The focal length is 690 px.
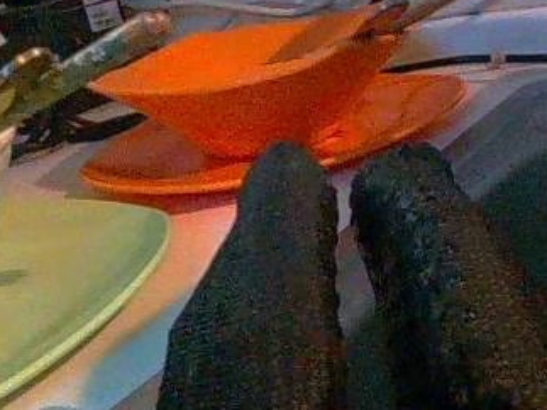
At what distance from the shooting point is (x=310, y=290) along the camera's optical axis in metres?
0.068

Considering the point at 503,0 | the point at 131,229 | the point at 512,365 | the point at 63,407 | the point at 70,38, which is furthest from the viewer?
the point at 70,38

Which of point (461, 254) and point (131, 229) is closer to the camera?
point (461, 254)

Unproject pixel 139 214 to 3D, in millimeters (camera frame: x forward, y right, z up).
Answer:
(290, -56, -3)

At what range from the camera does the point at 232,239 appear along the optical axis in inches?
3.08

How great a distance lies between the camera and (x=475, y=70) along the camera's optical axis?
44.6cm

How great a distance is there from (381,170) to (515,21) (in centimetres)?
40.0

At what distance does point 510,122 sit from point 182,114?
0.172m

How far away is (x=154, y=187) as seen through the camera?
338 mm

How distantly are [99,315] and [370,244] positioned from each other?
14.9 cm

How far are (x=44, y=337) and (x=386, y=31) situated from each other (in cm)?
21.1

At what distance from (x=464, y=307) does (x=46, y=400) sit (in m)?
0.178

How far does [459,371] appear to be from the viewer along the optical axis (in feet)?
0.204

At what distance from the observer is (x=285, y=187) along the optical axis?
3.43 inches

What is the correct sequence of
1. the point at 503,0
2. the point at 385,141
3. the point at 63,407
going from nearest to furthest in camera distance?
the point at 63,407 < the point at 385,141 < the point at 503,0

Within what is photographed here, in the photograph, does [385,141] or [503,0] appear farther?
[503,0]

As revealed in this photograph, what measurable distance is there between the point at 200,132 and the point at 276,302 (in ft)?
0.975

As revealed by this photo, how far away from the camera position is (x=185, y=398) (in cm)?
6.2

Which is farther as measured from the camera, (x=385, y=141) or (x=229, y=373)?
(x=385, y=141)

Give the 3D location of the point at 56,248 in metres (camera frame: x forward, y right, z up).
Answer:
(0.286, -0.089, -0.017)

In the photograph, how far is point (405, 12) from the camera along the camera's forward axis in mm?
338

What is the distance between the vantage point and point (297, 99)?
0.333 m

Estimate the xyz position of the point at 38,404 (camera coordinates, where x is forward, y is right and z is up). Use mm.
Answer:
(212, -70, -58)
